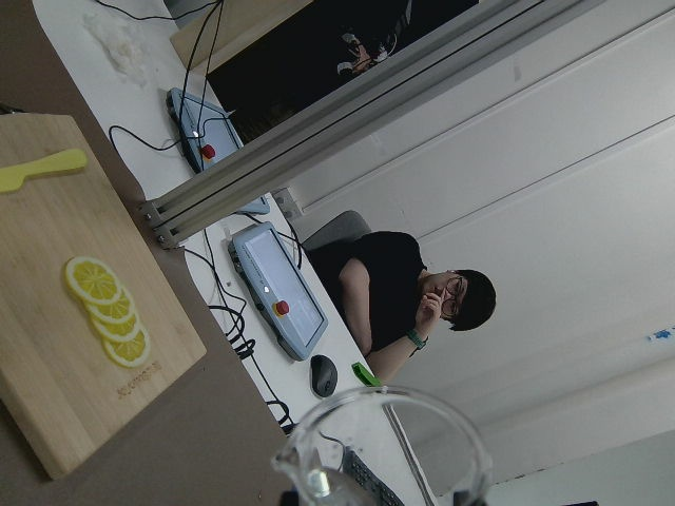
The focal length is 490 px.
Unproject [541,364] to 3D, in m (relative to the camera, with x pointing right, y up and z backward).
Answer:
(1.068, -0.594, -2.567)

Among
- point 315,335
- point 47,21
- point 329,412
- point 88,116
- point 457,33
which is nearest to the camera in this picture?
point 329,412

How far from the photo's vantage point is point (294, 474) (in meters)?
0.198

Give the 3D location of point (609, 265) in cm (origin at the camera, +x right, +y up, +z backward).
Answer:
(132.5, -6.7, -238.8)

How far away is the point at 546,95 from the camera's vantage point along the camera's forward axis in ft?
7.381

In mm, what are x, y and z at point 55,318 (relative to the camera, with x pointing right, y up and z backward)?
(-255, -61, -438)

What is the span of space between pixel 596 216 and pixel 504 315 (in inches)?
26.00

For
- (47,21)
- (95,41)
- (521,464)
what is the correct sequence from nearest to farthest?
1. (47,21)
2. (95,41)
3. (521,464)

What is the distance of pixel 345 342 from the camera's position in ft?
4.381

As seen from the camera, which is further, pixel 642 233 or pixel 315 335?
pixel 642 233

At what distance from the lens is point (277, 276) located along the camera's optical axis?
1.085 m

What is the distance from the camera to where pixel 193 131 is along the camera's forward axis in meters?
1.032

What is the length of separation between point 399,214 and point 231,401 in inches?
77.97

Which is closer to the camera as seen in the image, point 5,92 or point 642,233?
point 5,92

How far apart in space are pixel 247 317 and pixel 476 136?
69.63 inches

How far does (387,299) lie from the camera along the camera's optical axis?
1.586m

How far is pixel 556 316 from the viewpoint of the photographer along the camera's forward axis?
8.198 feet

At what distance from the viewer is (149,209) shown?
626 millimetres

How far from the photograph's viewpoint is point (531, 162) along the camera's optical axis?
7.654 ft

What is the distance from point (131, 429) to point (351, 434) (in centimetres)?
31.2

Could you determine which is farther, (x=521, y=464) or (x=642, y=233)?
(x=642, y=233)

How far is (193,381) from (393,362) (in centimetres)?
107.6

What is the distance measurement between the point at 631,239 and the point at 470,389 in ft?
3.665
